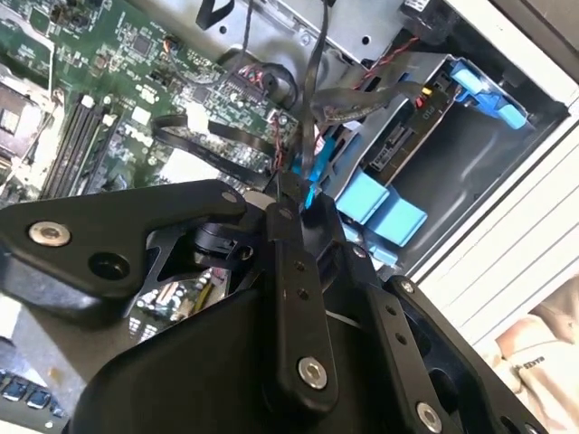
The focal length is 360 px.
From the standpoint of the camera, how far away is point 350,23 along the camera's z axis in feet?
0.72

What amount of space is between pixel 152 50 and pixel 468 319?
46.7 cm

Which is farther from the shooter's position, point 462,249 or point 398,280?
point 462,249

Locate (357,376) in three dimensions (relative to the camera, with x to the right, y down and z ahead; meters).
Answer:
(0.015, 0.035, 0.077)

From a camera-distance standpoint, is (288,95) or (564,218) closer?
(288,95)

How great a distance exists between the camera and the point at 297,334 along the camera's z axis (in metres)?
0.07

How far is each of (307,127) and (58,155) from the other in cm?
24.0

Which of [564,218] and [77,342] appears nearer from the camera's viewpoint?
[77,342]

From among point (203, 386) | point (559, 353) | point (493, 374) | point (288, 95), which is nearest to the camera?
point (203, 386)

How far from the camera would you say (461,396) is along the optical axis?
0.09 m

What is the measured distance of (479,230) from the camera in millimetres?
400

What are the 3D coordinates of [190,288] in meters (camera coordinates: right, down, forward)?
(-0.108, 0.080, 0.392)

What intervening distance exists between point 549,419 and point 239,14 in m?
0.67

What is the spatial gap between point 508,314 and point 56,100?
0.56 m

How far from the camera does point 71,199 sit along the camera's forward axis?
7.6cm

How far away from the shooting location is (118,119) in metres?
0.31

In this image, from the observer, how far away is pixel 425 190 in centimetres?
25.8

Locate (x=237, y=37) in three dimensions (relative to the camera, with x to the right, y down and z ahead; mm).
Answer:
(-43, -151, 301)

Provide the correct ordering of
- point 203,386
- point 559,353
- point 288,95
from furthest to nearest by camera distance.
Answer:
point 559,353 > point 288,95 > point 203,386

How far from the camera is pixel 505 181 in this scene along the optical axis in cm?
19.5

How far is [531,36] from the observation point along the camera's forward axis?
0.526ft

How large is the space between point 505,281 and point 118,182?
1.478 feet
